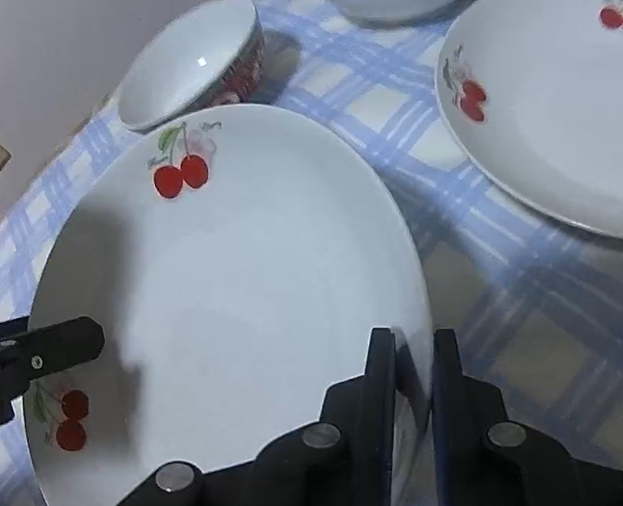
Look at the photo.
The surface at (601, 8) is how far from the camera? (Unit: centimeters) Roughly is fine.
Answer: It's roughly 21 centimeters from the lens.
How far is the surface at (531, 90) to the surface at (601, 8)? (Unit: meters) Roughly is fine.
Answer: Straight line: 0.08 meters.
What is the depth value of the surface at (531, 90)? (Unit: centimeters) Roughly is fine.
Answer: 22 centimeters, roughly.
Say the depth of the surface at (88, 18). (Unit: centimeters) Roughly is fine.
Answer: Looks like 96 centimeters.
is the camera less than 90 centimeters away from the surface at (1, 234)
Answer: Yes
